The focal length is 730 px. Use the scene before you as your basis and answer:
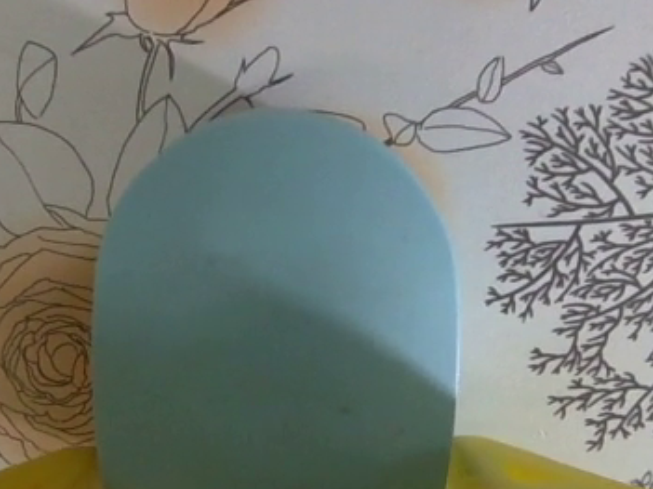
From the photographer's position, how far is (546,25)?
0.10 meters

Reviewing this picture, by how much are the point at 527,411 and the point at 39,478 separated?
6.7 cm

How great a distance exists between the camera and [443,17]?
3.77 inches

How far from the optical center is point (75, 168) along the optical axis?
0.324ft

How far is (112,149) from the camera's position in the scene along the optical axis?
0.323ft

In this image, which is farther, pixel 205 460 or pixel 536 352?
pixel 536 352

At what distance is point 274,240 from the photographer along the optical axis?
7.5 cm

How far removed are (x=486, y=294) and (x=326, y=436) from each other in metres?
0.04

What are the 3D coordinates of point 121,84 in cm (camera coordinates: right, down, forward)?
(-2.8, -2.2, 9.7)

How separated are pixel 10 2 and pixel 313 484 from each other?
0.241 ft

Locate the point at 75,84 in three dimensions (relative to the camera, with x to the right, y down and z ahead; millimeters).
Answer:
(-35, -22, 96)

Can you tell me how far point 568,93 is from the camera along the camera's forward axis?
0.322 feet

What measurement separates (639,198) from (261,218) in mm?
56

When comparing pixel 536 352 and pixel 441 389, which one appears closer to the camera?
pixel 441 389

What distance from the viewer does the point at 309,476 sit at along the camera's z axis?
0.08 m

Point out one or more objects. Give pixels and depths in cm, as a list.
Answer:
- pale blue case [274, 361]: 7.7 cm

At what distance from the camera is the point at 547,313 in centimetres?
10.4
